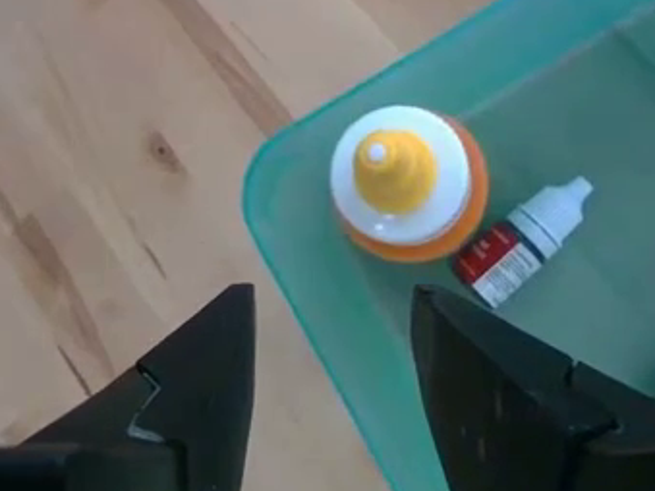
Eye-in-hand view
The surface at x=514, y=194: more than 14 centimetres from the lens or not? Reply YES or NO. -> YES.
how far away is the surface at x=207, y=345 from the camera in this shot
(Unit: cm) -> The surface at x=207, y=345 lies at roughly 8.1 centimetres from the camera.
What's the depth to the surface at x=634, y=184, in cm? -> In camera coordinates, the surface at x=634, y=184 has a depth of 20.4 centimetres.
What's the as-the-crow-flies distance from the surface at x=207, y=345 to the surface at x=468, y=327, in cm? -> distance from the surface at x=207, y=345 to the surface at x=468, y=327 is roughly 3.7 centimetres
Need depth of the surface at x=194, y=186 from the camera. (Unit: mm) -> The range from the camera to the surface at x=194, y=186 is 237 millimetres.
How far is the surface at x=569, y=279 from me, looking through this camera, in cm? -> From where the picture was taken, the surface at x=569, y=279 is about 20.7 centimetres away.
